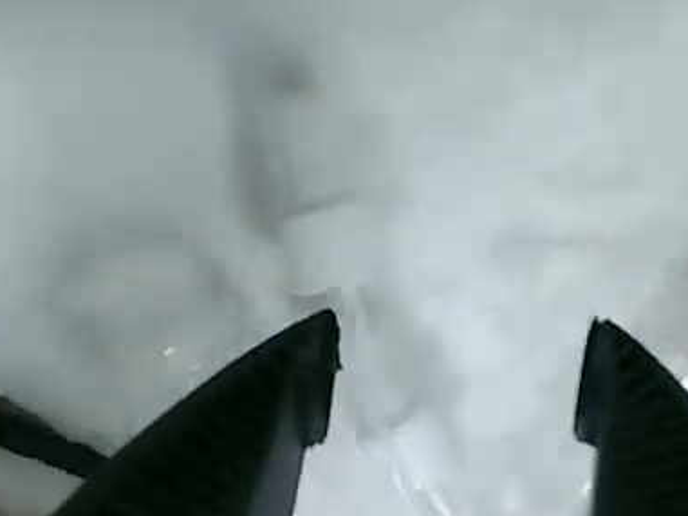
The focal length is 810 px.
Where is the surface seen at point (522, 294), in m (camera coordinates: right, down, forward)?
(0.045, 0.009, 0.203)

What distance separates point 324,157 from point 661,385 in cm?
10.4

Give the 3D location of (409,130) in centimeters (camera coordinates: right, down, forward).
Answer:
(1.6, -3.0, 19.3)

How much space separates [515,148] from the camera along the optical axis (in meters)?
0.195

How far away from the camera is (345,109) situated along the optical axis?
0.629 ft

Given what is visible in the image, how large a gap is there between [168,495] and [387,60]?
0.123m

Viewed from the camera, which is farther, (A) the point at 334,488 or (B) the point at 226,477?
(A) the point at 334,488

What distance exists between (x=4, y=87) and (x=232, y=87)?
5.0 centimetres

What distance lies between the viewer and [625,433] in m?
0.105

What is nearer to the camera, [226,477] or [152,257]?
[226,477]

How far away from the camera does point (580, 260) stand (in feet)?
0.663

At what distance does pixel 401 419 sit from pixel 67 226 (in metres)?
0.094

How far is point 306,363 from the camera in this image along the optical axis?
0.412ft

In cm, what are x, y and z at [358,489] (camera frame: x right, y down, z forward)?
(0.4, 6.1, 21.4)

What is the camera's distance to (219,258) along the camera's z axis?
199 millimetres

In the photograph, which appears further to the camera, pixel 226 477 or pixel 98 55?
pixel 98 55

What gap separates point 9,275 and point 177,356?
0.043 m

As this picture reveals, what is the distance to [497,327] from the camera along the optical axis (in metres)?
0.204

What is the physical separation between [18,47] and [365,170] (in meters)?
0.082

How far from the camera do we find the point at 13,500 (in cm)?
18.9

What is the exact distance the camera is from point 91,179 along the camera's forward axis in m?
0.194
